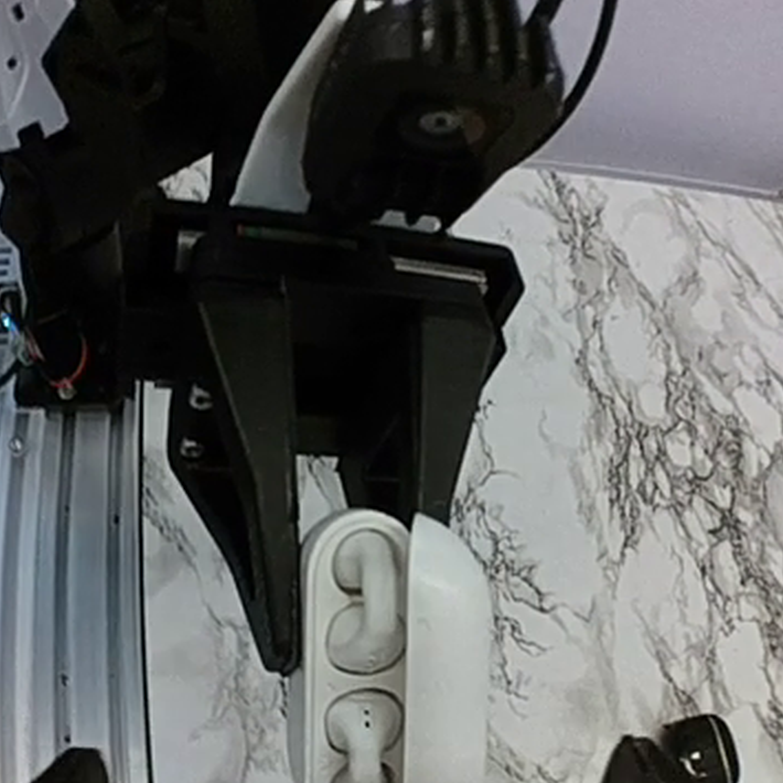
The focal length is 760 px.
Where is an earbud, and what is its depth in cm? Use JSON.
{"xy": [365, 631], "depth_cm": 13.5}
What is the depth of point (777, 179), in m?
0.778
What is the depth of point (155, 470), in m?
0.433
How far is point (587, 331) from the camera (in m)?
0.556
